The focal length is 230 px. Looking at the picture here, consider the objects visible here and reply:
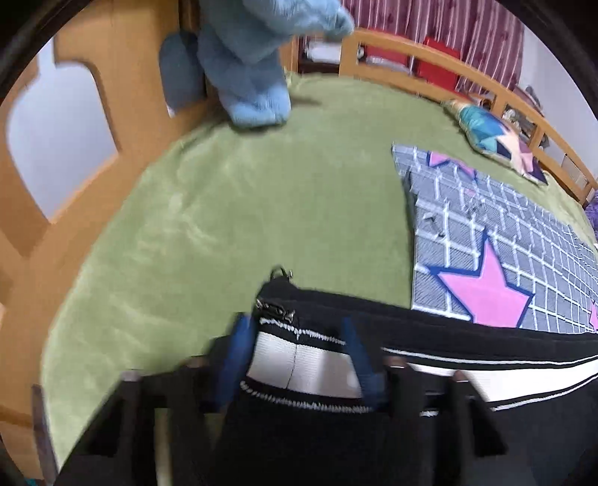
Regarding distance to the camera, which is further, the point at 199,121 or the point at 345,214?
the point at 199,121

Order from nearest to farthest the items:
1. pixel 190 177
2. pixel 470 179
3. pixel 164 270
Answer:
pixel 164 270, pixel 190 177, pixel 470 179

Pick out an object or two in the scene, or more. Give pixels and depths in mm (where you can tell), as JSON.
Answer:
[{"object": "green bedcover", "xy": [224, 209], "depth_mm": 233}, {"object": "blue plush", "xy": [247, 64]}]

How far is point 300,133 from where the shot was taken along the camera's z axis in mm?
356

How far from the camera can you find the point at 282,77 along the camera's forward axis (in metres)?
0.365

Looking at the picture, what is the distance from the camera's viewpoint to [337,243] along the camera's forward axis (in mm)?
214

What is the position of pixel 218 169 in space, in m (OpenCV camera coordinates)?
(-0.102, -0.120, 0.277)

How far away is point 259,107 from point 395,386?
1.379 feet

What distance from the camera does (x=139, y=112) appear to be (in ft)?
0.731

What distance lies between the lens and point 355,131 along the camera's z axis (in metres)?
0.384

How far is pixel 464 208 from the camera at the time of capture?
0.773ft

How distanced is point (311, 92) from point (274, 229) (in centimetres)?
58.5

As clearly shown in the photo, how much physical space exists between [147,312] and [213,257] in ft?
0.249

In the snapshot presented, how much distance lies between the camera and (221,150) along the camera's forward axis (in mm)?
304

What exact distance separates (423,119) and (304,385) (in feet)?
2.323

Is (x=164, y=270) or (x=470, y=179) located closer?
(x=164, y=270)

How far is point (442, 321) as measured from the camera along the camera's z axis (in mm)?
138

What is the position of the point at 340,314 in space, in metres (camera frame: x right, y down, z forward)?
(0.027, 0.034, 0.137)
